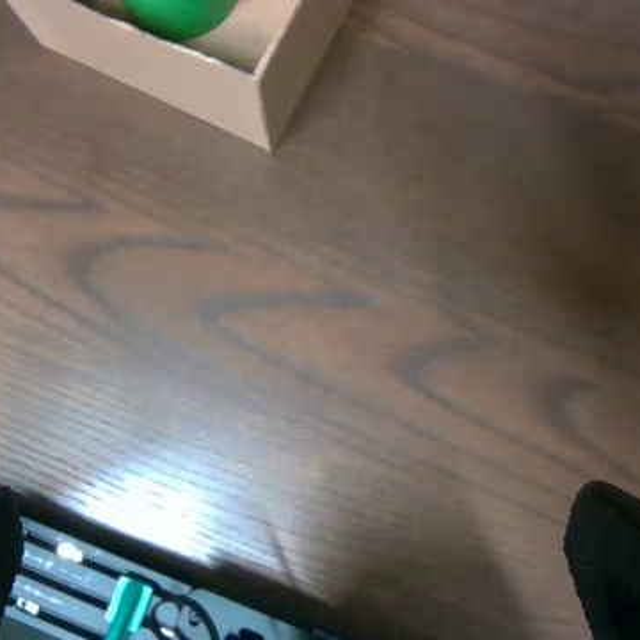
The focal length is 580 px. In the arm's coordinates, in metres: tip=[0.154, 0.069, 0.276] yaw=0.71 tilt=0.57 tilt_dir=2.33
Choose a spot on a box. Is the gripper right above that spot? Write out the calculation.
Box: pixel (230, 77)
Where the gripper would land: (307, 433)
Gap right in the image ≈ -0.042 m
Gap up in the image ≈ 0.197 m
Image right, in the arm's axes = (cos(yaw), sin(yaw)) = (cos(0.71), sin(0.71)) = (0.758, 0.652)
Image up, in the arm's axes = (-sin(yaw), cos(yaw)) = (-0.652, 0.758)
Move = gap right × image right + gap up × image up = -0.042 × (0.758, 0.652) + 0.197 × (-0.652, 0.758) = (-0.160, 0.122) m
Target = tip + move = (0.154, 0.069) + (-0.160, 0.122) = (-0.006, 0.191) m
Distance to move = √((-0.160)² + 0.122²) = 0.201 m
Lined up (within 0.02 m)? 0.201 ≥ 0.02, so no
